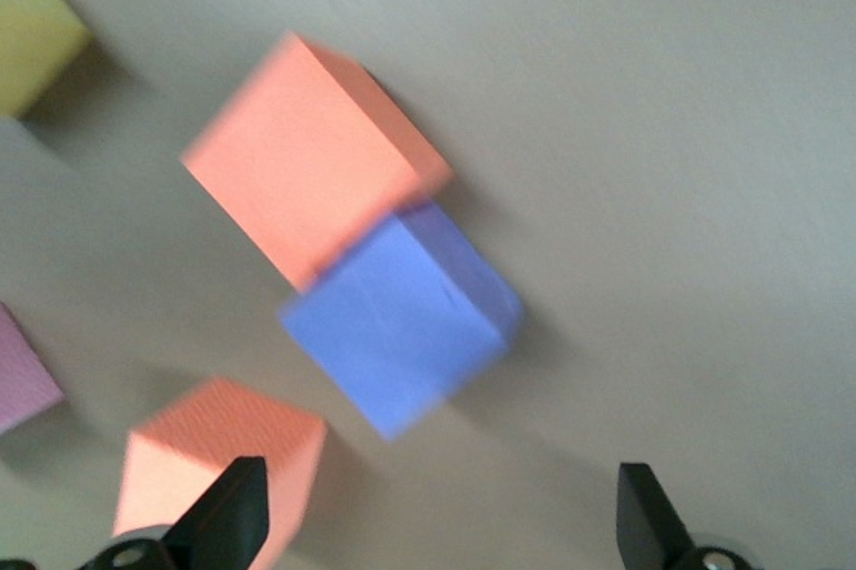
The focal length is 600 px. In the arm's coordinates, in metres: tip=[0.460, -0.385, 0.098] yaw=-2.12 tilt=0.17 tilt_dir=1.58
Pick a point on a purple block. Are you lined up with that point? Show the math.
Purple block: pixel (11, 378)
Where the gripper would land: (493, 363)
Offset right in the picture ≈ -0.236 m
Offset up in the picture ≈ -0.011 m
Picture right, in the arm's axes = (cos(yaw), sin(yaw)) = (cos(-2.12), sin(-2.12)) = (-0.522, -0.853)
Picture up, in the arm's axes = (-sin(yaw), cos(yaw)) = (0.853, -0.522)
Move = offset right · picture right + offset up · picture up = -0.236 · (-0.522, -0.853) + (-0.011) · (0.853, -0.522) = (0.114, 0.207) m
Target = tip + move = (0.460, -0.385) + (0.114, 0.207) = (0.574, -0.178) m
Distance to move = √(0.114² + 0.207²) = 0.236 m
Lined up (within 0.02 m)? 0.236 ≥ 0.02, so no
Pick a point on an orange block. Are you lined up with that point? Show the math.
Orange block: pixel (311, 152)
Where the gripper would land: (493, 363)
Offset right in the picture ≈ -0.053 m
Offset up in the picture ≈ 0.094 m
Picture right, in the arm's axes = (cos(yaw), sin(yaw)) = (cos(-2.12), sin(-2.12)) = (-0.522, -0.853)
Picture up, in the arm's axes = (-sin(yaw), cos(yaw)) = (0.853, -0.522)
Move = offset right · picture right + offset up · picture up = -0.053 · (-0.522, -0.853) + 0.094 · (0.853, -0.522) = (0.108, -0.004) m
Target = tip + move = (0.460, -0.385) + (0.108, -0.004) = (0.568, -0.389) m
Distance to move = √(0.108² + (-0.004)²) = 0.108 m
Lined up (within 0.02 m)? 0.108 ≥ 0.02, so no
